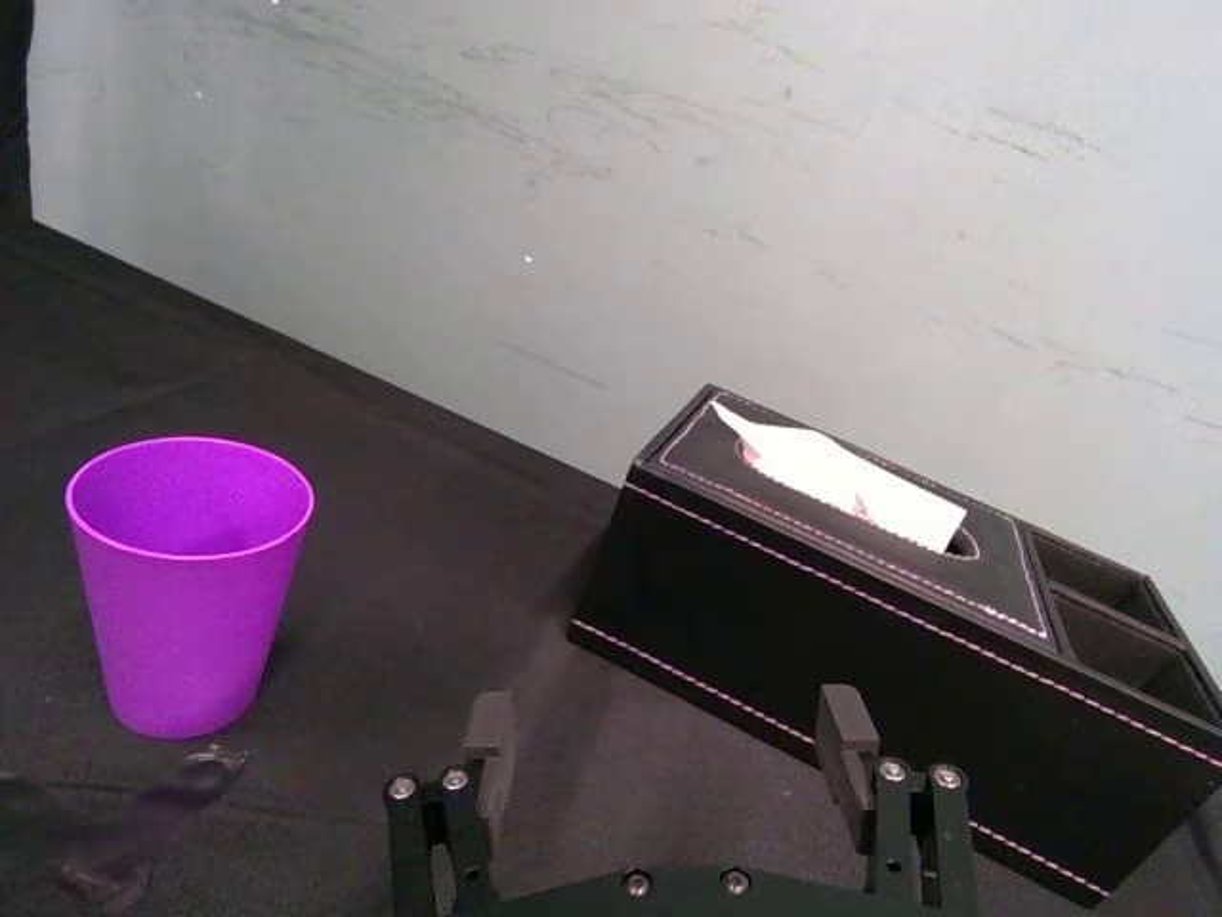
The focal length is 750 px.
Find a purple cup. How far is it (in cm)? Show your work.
Location: (188, 524)
Endpoints: (175, 437), (236, 717)
Apparent size = √((236 − 175)² + (717 − 437)²) = 287 px
Real size ≈ 9.3 cm
Distance = focal length × real size ÷ apparent size = 750 × 9.3 ÷ 287 = 24.3 cm
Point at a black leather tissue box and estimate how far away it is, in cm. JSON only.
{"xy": [1007, 654], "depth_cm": 27.1}
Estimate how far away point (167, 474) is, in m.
0.239
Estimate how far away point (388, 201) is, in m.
0.746
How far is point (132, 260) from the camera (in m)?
0.882
